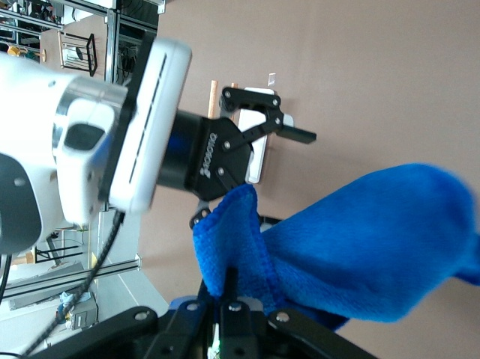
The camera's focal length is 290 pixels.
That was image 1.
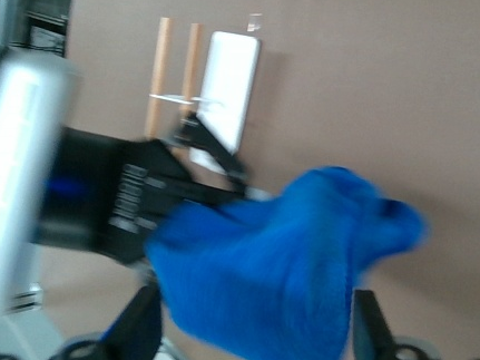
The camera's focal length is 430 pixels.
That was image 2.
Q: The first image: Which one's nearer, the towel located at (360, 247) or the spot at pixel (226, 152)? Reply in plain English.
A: The towel located at (360, 247) is in front.
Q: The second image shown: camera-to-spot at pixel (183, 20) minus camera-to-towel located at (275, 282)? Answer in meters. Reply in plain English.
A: 0.67 m behind.
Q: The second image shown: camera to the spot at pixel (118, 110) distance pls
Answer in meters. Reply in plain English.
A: It's about 1.01 m away.
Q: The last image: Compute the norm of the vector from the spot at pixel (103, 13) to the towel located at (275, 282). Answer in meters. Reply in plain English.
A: Roughly 1.05 m in a straight line.
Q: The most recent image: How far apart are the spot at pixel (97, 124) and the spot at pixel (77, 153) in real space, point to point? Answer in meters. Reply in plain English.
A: 0.90 m or so.
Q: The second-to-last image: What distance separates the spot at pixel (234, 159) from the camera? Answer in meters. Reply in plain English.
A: Around 0.26 m.
